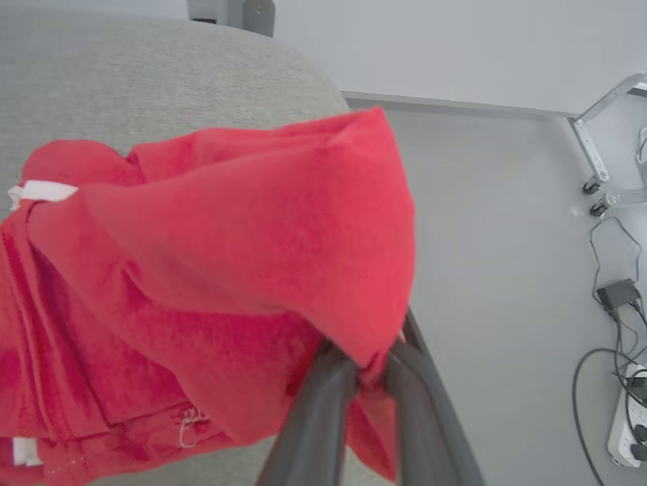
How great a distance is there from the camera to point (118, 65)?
0.923ft

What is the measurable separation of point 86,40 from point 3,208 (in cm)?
15.9

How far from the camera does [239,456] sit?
7.48 inches

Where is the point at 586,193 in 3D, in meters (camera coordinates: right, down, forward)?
(0.876, -0.166, 1.008)

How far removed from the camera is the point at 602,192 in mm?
982

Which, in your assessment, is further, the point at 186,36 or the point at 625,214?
the point at 625,214

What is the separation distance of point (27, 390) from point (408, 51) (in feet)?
2.40

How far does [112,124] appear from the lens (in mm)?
256

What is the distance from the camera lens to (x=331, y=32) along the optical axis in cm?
58.3

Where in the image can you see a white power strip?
[633, 419]

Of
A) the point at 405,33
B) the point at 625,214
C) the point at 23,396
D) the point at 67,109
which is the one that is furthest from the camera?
the point at 625,214

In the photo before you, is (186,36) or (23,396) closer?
(23,396)

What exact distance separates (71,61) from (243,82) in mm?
129

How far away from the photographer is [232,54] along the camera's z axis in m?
0.32

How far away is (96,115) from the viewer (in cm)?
25.6

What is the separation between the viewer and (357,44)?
0.62 meters

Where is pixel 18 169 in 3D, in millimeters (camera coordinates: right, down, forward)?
(-192, -46, 225)

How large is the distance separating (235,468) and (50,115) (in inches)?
10.33
